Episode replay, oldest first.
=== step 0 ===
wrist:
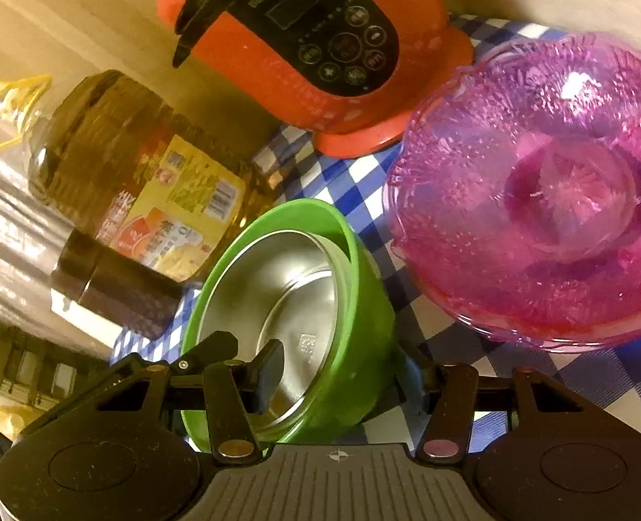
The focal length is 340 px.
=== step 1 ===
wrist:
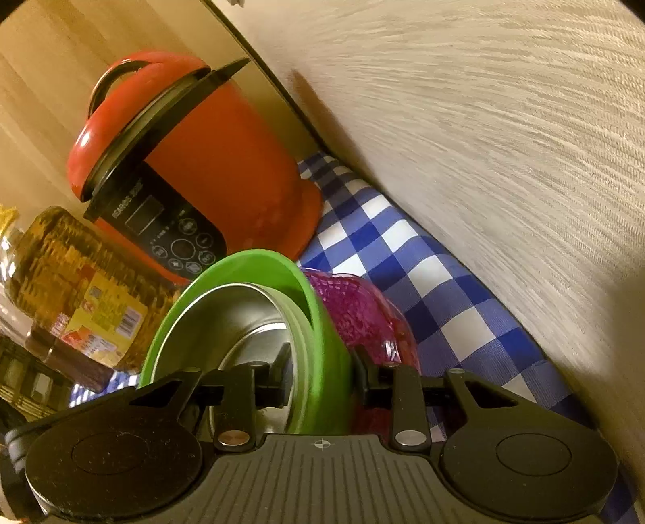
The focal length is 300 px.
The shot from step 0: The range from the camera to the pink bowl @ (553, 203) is 0.16 m.
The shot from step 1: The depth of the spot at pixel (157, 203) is 0.22 m.
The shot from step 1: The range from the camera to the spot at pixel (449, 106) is 0.09 m.
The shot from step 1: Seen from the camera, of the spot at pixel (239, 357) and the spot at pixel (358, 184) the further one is the spot at pixel (358, 184).
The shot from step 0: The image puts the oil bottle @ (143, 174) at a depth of 0.29 m.
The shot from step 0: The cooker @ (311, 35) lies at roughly 0.21 m from the camera.
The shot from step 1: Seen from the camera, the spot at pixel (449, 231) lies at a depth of 0.20 m.
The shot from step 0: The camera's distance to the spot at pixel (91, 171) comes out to 0.27 m.
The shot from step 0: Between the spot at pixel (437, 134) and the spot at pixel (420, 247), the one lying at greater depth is the spot at pixel (437, 134).
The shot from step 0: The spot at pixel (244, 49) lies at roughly 0.22 m from the camera.
